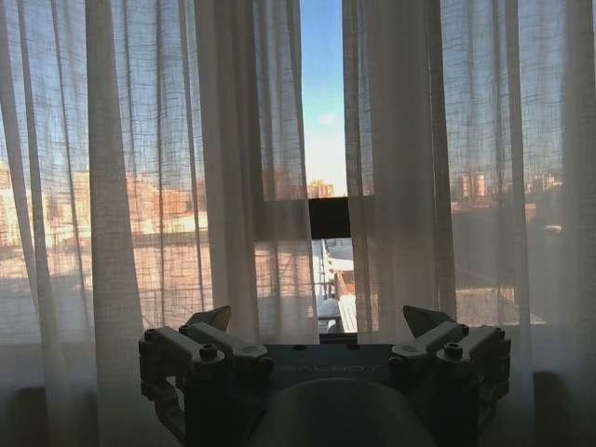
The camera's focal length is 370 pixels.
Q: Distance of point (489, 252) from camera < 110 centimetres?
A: Yes
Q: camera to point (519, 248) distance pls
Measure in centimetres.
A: Looks like 70.7 centimetres.
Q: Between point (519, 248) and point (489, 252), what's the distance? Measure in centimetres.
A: About 5.8 centimetres.
